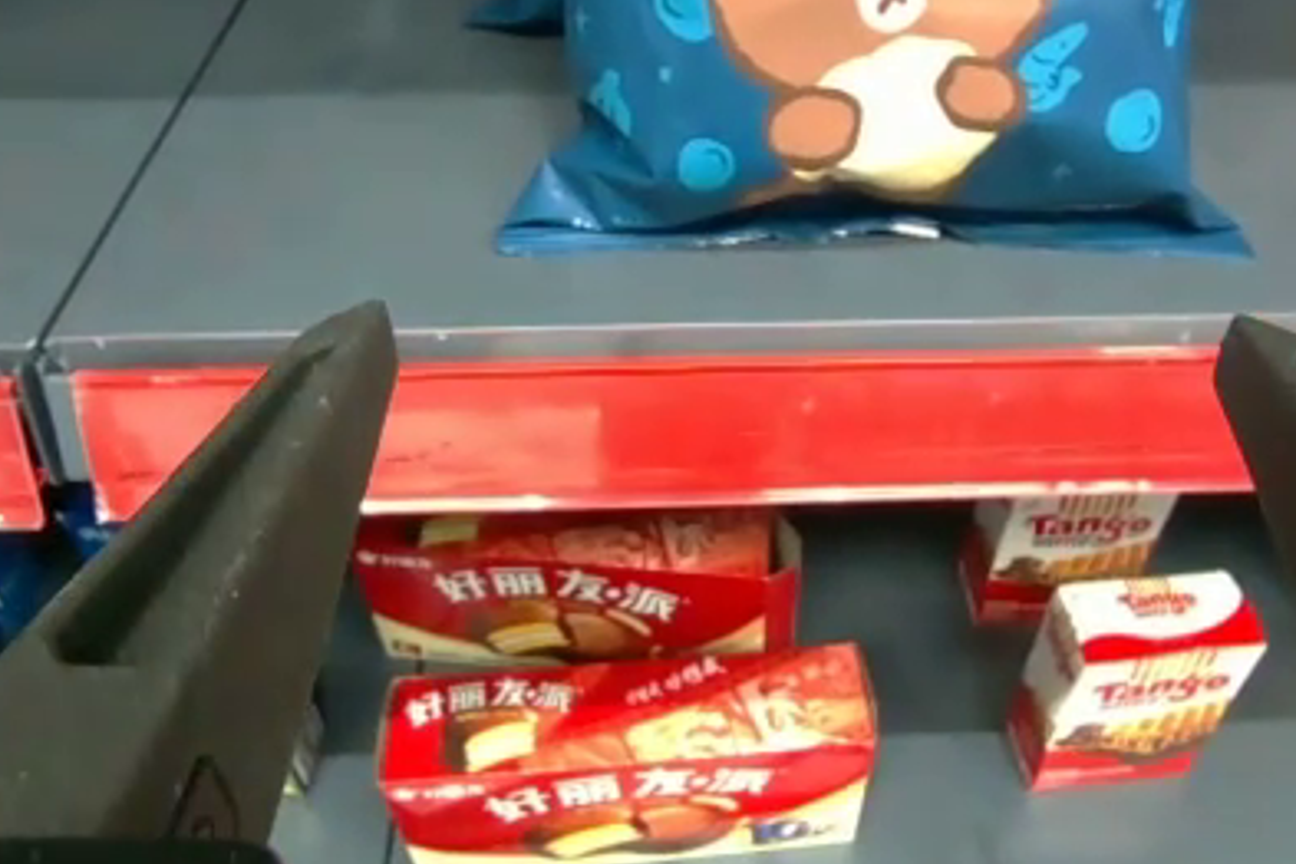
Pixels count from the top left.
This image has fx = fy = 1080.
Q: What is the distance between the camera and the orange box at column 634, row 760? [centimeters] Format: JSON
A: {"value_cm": 53.8}
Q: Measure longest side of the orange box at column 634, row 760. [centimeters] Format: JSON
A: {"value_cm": 24.5}
